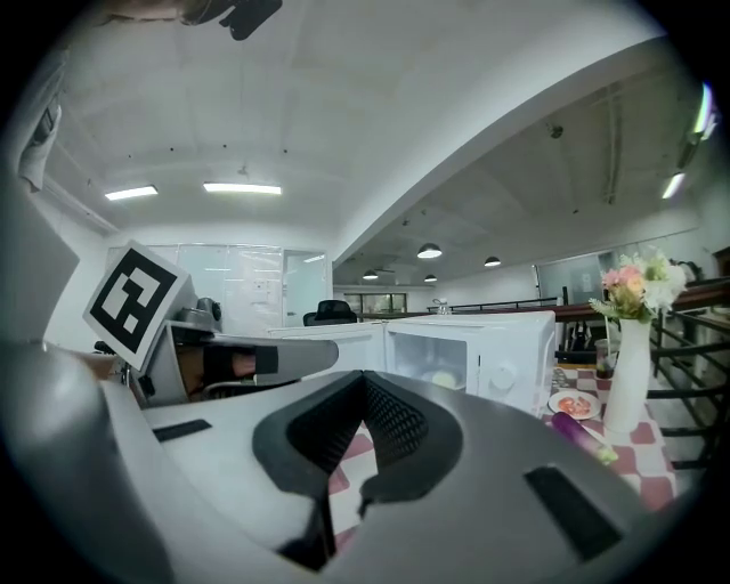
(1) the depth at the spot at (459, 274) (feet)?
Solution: It's 18.0ft away.
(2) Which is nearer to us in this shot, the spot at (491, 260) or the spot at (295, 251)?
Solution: The closer one is the spot at (295, 251).
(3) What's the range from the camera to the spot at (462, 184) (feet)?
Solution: Approximately 8.4ft.
